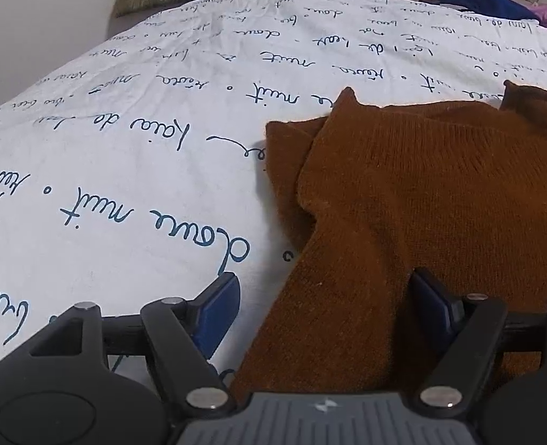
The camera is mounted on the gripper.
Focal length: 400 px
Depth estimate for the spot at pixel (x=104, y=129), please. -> 21.6 centimetres.
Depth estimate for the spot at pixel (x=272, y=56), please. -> 31.4 centimetres.
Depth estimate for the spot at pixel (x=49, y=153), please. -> 19.7 centimetres.
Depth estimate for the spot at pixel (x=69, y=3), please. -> 69.4 centimetres.
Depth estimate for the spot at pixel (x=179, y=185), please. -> 19.3 centimetres.
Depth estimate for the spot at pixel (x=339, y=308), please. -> 11.2 centimetres.
